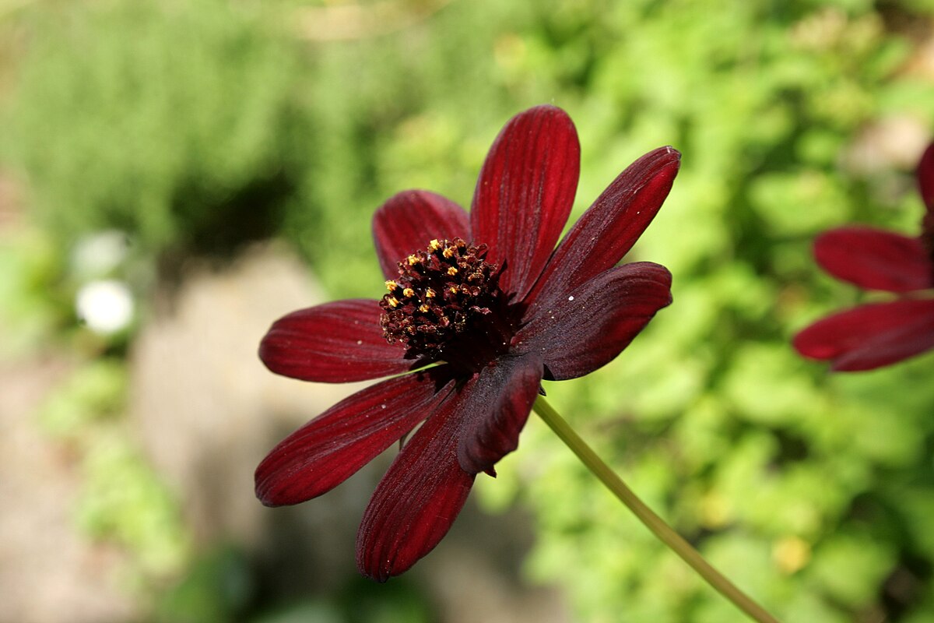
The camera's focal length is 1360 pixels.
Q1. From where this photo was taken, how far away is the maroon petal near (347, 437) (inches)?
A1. 4 inches

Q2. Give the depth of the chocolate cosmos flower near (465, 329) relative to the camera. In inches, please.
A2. 4 inches

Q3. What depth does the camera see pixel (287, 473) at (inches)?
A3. 4 inches

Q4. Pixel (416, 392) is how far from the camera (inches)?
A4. 4 inches

